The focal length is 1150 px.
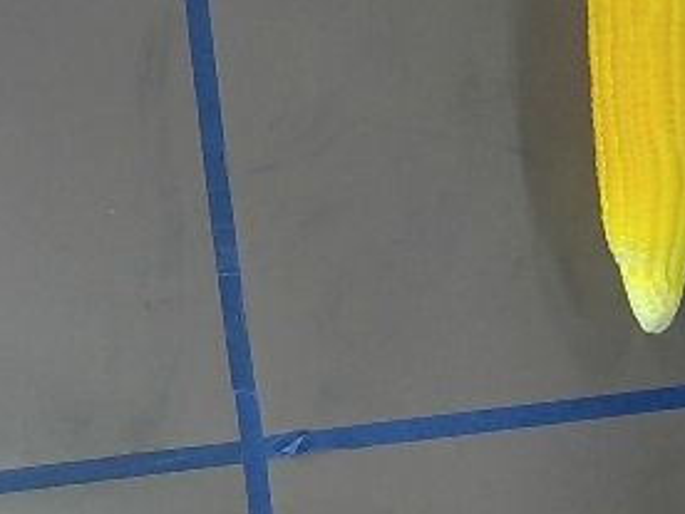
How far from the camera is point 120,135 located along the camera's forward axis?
19.24 inches

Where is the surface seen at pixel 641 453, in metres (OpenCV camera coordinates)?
(0.129, 0.085, 0.507)

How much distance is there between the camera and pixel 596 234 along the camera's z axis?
20.00 inches

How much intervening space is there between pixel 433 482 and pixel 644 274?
0.404 feet

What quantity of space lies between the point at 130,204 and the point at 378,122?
0.111 meters

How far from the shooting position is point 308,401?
0.493m

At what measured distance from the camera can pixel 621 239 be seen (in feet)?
1.576

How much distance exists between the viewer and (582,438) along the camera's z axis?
505mm

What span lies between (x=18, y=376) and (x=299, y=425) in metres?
0.122

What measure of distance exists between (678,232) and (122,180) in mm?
228

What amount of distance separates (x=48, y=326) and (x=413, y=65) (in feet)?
0.627

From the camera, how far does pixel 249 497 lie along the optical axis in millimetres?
489

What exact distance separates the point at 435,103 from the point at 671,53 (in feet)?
0.313

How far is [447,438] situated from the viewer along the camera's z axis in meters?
0.498

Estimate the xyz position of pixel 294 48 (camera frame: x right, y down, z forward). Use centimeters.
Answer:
(-2.1, -8.8, 49.8)

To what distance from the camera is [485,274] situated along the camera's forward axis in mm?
503

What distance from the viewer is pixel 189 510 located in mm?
486

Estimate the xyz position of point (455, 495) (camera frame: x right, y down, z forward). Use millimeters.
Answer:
(49, 103, 498)
